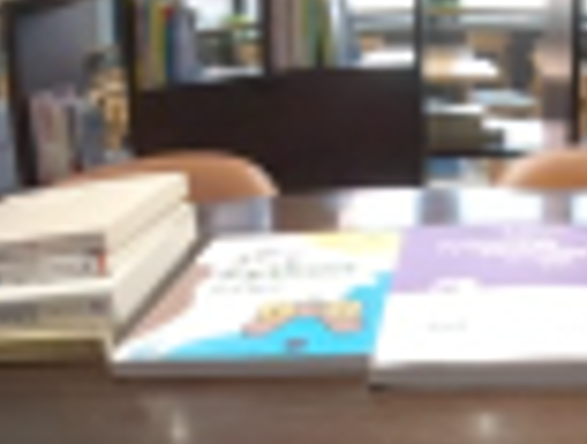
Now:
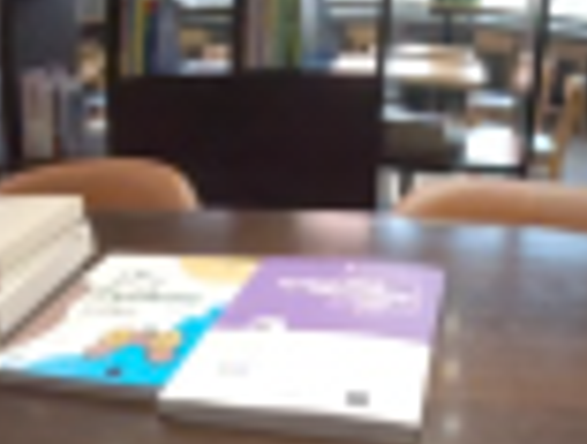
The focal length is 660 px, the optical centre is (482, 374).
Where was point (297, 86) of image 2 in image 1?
[331, 84]
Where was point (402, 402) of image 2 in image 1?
out of view
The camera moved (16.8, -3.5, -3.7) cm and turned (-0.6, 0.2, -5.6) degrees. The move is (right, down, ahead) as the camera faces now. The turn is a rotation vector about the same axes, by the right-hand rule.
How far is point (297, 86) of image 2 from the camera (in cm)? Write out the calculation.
Match in image 1: (331, 84)
Lens distortion: too large to triangulate
Depth ≈ 149.4 cm
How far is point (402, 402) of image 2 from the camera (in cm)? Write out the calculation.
Match in image 1: out of view, so can't triangulate
Depth ≈ 46.7 cm
